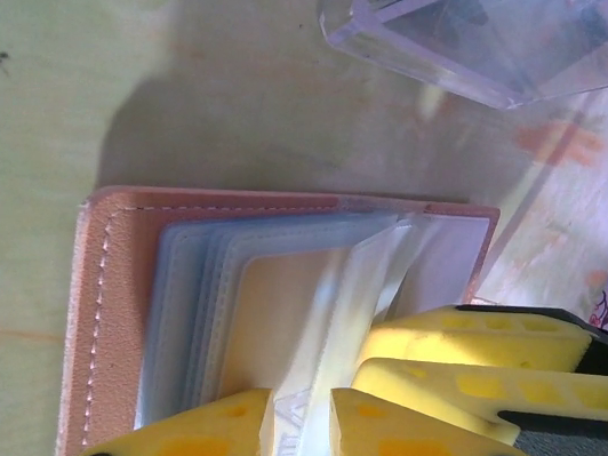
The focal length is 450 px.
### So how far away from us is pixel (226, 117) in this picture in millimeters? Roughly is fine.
It's roughly 81 millimetres from the lens.

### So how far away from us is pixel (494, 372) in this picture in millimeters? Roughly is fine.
It's roughly 104 millimetres from the lens.

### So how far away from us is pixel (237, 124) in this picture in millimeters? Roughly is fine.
It's roughly 83 millimetres from the lens.

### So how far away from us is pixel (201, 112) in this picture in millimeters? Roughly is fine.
It's roughly 77 millimetres from the lens.

